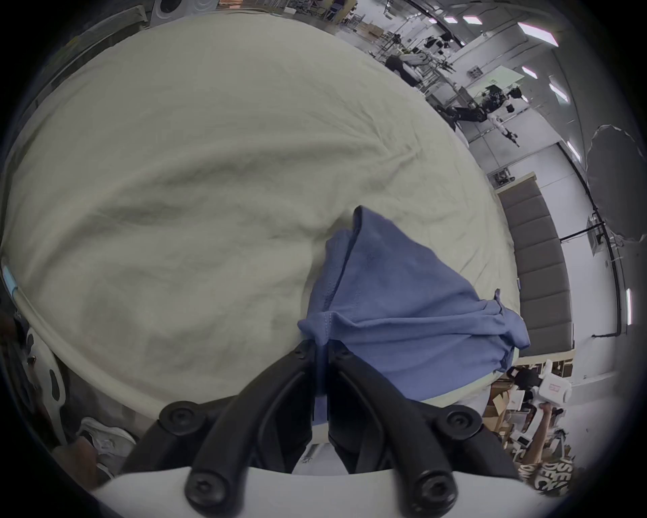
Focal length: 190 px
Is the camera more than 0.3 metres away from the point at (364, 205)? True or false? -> False
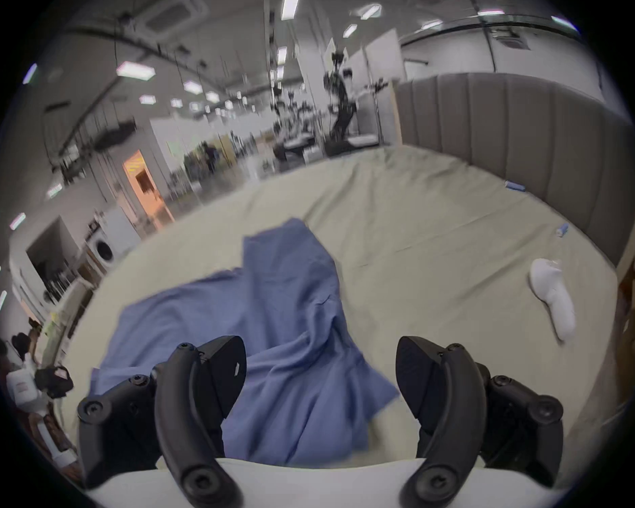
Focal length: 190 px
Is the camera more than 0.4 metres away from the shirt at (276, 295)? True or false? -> False
